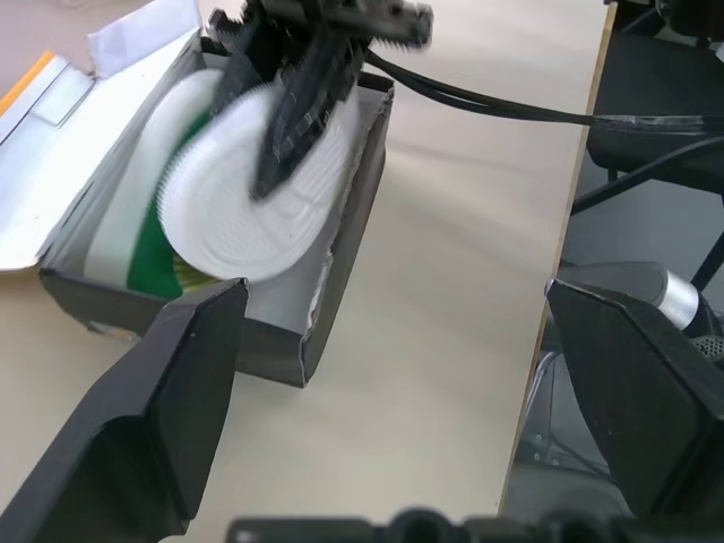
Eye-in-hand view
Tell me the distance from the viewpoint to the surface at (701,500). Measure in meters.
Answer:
0.059 m
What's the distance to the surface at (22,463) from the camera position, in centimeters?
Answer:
21.1 cm
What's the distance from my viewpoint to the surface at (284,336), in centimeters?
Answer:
18.3 cm
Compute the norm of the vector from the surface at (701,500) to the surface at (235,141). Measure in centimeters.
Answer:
15.5 cm
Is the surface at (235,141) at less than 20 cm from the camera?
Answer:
yes
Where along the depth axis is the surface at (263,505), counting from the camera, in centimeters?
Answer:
21.5 cm
